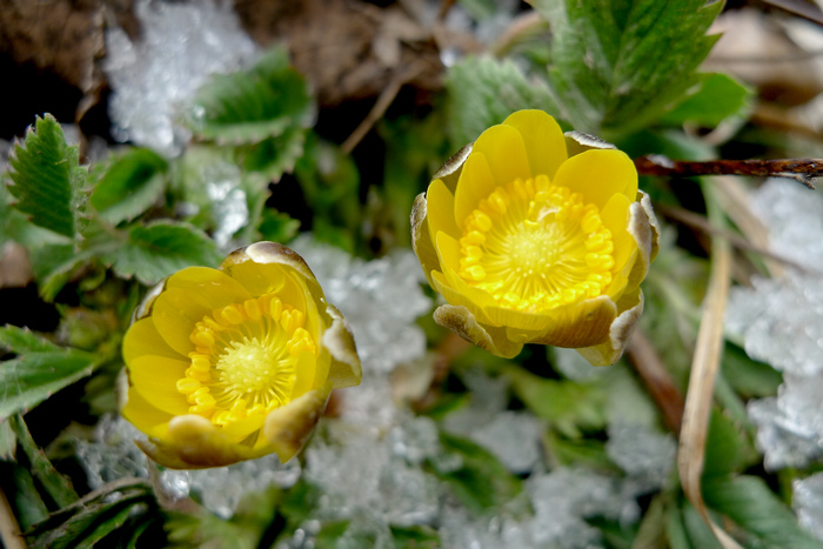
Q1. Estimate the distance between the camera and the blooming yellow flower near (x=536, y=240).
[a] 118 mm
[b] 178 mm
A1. a

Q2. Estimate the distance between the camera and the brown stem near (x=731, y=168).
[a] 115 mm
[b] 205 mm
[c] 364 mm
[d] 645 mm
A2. a

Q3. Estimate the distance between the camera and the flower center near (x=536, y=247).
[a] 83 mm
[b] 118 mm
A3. b

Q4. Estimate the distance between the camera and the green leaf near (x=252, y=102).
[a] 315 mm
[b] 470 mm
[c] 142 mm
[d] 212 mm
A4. c

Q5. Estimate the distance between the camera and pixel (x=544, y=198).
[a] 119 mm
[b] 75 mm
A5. a

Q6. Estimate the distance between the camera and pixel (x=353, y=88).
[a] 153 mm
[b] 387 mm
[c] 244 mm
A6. a

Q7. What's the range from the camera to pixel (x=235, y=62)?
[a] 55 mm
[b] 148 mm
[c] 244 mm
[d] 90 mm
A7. b

